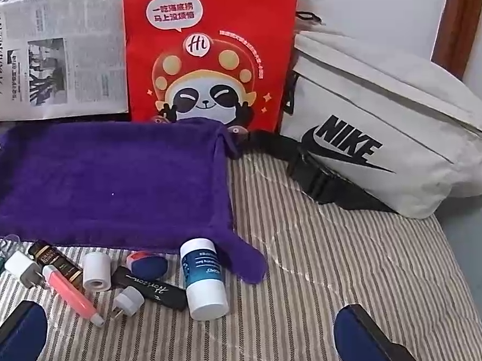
### Seen from the wrist camera, is moving the white-blue bottle toward the white charger plug a move to the right or to the left?
1) right
2) left
2

### The black-gold tube at (55, 260) stays where it is. Does the red panda paper bag at (209, 49) need to be moved left or right to reach it?
1) left
2) right
1

### Which side of the image would the white-blue bottle move toward on its way to the white roll, the left or the right?
1) left
2) right
1

